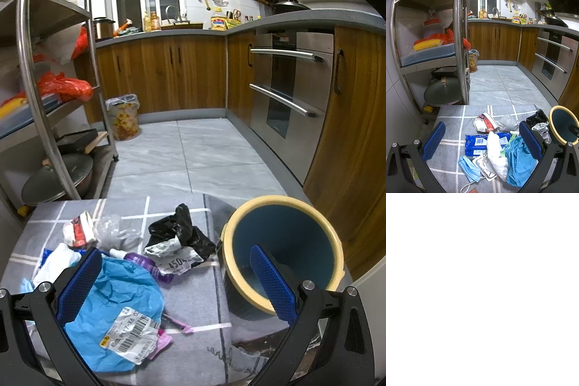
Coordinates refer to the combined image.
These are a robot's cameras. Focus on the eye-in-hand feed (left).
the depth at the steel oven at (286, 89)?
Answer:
24.5 in
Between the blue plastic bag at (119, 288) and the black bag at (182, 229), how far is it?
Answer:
4.9 in
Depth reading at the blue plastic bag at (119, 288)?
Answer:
8.4 in
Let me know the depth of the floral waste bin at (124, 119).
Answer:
44.4 in
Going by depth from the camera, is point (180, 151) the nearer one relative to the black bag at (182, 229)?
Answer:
nope
